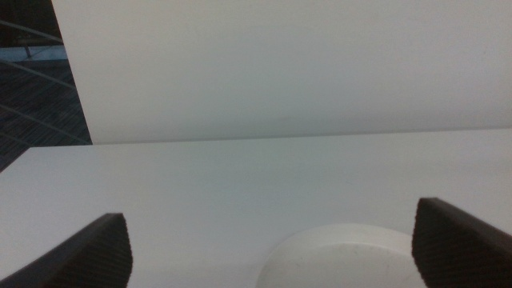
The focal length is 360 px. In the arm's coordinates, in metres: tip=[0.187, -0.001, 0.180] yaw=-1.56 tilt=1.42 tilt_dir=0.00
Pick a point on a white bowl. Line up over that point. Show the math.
White bowl: pixel (344, 255)
Going straight down, the gripper lands: below the image
Gap right in the image ≈ 0.085 m
Gap up in the image ≈ 0.166 m
Image right, in the arm's axes = (cos(yaw), sin(yaw)) = (cos(-1.56), sin(-1.56)) = (0.011, -1.000)
Image up, in the arm's axes = (-sin(yaw), cos(yaw)) = (1.000, 0.011)
Move = gap right × image right + gap up × image up = 0.085 × (0.011, -1.000) + 0.166 × (1.000, 0.011) = (0.167, -0.083) m
New position = tip + move = (0.187, -0.001) + (0.167, -0.083) = (0.354, -0.084) m
Length of the move = √(0.167² + (-0.083)²) = 0.186 m
Lined up before the move (within 0.02 m)? 0.186 ≥ 0.02, so no
